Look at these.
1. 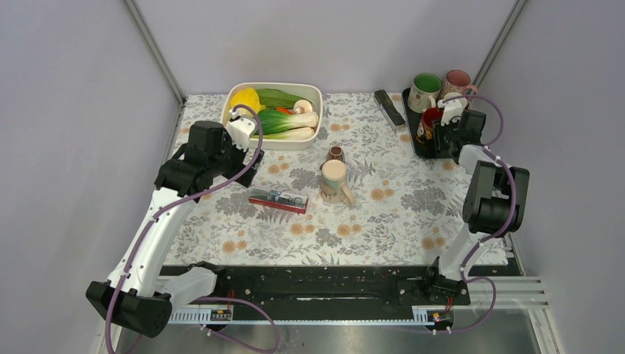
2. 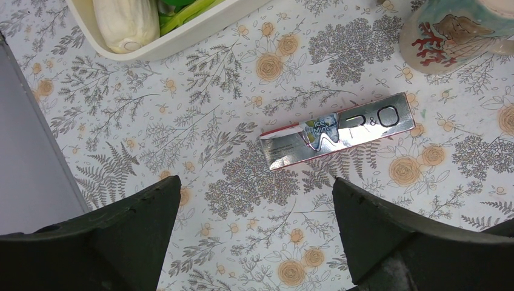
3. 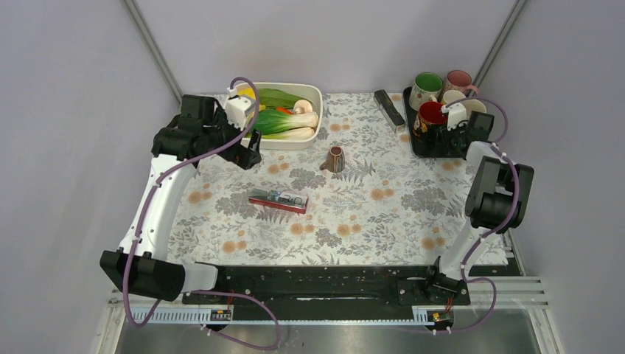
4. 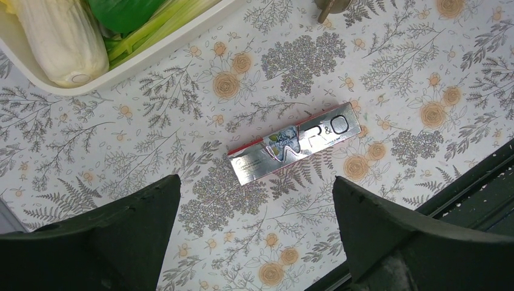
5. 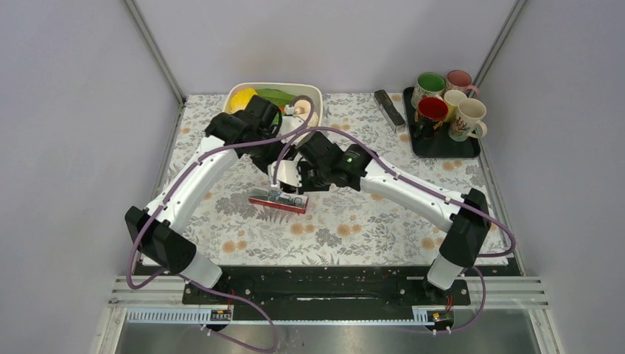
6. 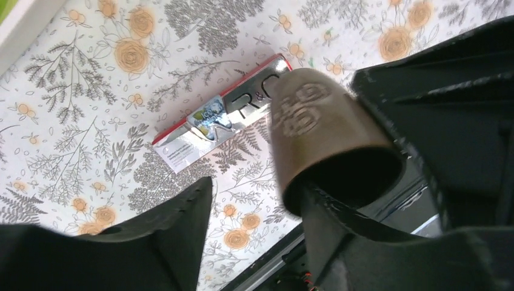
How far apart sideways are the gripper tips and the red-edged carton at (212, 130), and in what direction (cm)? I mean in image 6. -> The off-center distance of the red-edged carton at (212, 130) from the gripper centerline is 5.3cm to the left.
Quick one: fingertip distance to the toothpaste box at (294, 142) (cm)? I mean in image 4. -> The gap from the gripper tips to the toothpaste box at (294, 142) is around 21.9cm.
